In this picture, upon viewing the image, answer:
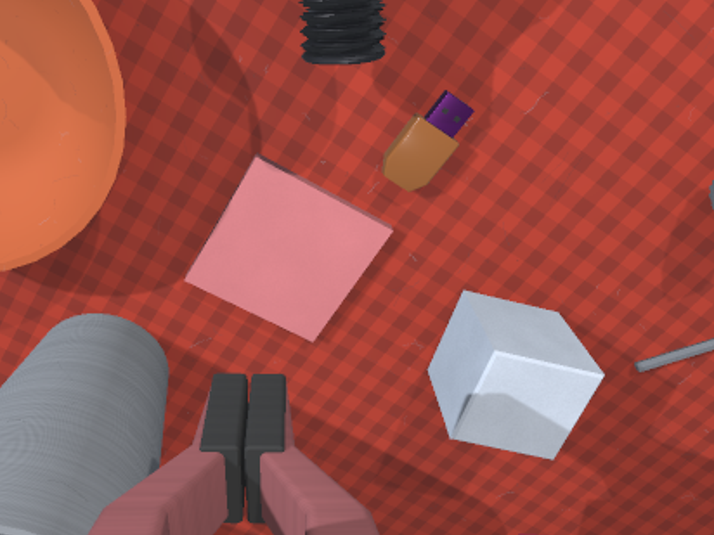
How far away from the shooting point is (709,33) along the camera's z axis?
213mm

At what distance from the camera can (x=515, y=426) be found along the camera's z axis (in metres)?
0.234

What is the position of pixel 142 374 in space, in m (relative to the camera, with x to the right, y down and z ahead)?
(-0.082, 0.041, 0.224)

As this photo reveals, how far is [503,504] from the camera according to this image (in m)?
0.317

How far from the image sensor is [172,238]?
22.8cm

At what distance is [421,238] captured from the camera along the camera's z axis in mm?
239

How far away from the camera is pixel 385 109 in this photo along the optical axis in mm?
212

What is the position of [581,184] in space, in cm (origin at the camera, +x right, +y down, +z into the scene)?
(8.3, -3.2, 23.5)

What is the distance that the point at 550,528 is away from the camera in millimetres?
329

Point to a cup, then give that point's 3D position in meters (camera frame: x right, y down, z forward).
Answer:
(28,468), at (-0.090, 0.055, 0.160)

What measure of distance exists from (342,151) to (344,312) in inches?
2.76

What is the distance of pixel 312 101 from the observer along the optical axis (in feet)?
0.681

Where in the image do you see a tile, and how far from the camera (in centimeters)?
(286, 248), 22.9 centimeters

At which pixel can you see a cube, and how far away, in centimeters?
(512, 376), 22.3 centimeters

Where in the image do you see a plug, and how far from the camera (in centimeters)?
(425, 142), 21.2 centimeters
